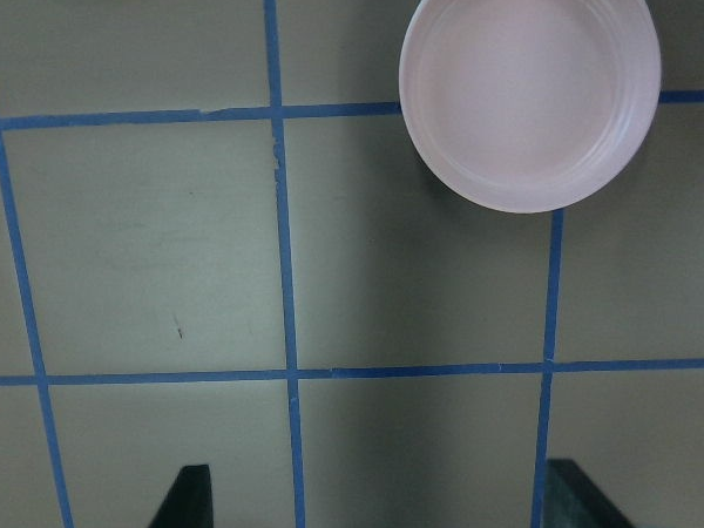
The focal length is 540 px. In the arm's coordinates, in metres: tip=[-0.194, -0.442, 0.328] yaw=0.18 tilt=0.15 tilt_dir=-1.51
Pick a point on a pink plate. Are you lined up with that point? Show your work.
Pink plate: at (530, 95)
Where the gripper would land: (352, 246)
Error right in the picture ≈ 0.145 m
Error up in the picture ≈ 0.128 m
Picture right, in the arm's axes = (cos(yaw), sin(yaw)) = (cos(0.18), sin(0.18)) = (0.984, 0.179)
Picture up, in the arm's axes = (-sin(yaw), cos(yaw)) = (-0.179, 0.984)
Move = error right × picture right + error up × picture up = 0.145 × (0.984, 0.179) + 0.128 × (-0.179, 0.984) = (0.120, 0.152) m
Goal = tip + move = (-0.194, -0.442) + (0.120, 0.152) = (-0.074, -0.290) m
Distance to move = √(0.120² + 0.152²) = 0.194 m
Lined up (within 0.02 m)? 0.194 ≥ 0.02, so no
